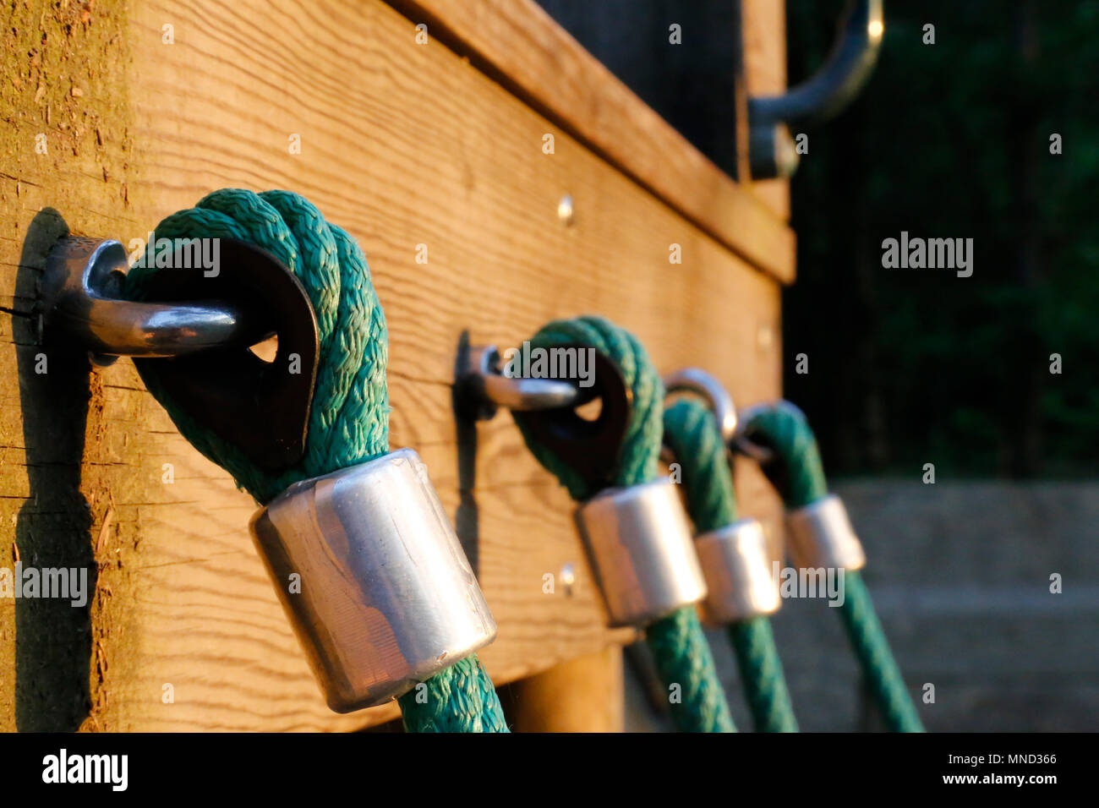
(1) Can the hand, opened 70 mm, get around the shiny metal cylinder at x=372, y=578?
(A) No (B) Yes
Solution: B
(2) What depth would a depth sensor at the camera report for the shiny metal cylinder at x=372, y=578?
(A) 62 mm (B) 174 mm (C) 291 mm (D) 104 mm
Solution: C
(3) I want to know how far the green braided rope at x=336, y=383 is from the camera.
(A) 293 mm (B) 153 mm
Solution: A
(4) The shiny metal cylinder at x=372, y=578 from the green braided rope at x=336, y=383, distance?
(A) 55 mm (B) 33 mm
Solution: B
